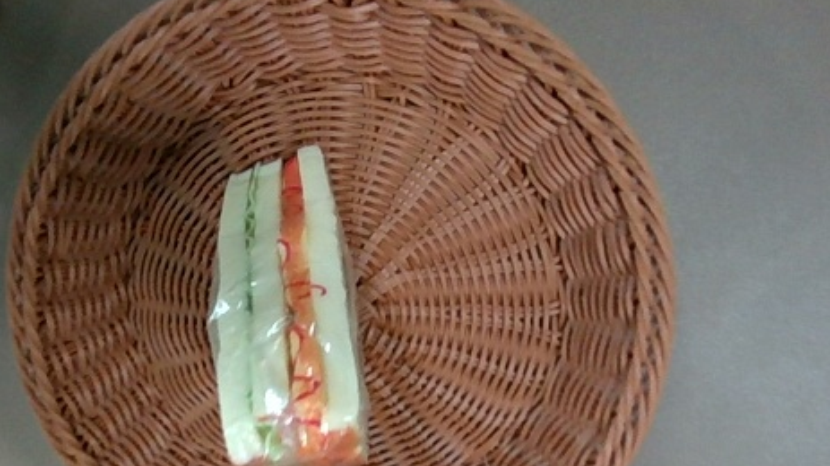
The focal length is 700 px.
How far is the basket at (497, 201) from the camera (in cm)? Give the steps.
True size: about 28.8 cm
Edge pixels: (9, 286), (673, 286)
Size in the image = 673 - 9 = 664 px
Depth = focal length * true size / size in the image = 700 * 28.8 / 664 = 30.4 cm
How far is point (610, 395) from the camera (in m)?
0.30
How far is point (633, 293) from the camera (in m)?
0.29
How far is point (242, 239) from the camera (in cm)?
29.0
